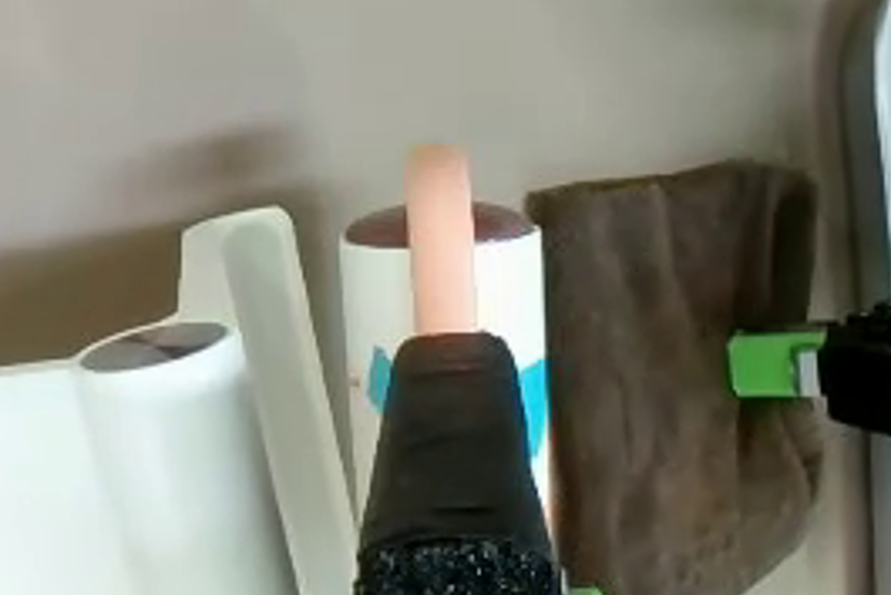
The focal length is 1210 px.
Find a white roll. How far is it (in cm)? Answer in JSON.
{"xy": [169, 391], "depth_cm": 17.2}
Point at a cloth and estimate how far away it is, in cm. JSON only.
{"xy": [684, 482], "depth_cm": 41.1}
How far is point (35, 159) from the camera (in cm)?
24.8
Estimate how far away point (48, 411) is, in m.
0.190
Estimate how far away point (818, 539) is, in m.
0.519
